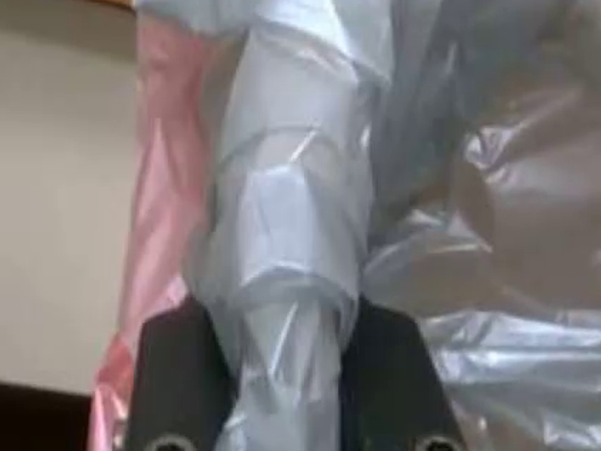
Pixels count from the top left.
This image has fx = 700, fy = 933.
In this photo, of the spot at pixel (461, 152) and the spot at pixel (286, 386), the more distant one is the spot at pixel (461, 152).
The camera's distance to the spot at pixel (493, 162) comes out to 159 mm.
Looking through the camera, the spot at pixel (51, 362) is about 327 mm away.
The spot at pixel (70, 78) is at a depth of 283 mm.
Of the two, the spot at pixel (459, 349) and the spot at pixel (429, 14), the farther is the spot at pixel (459, 349).
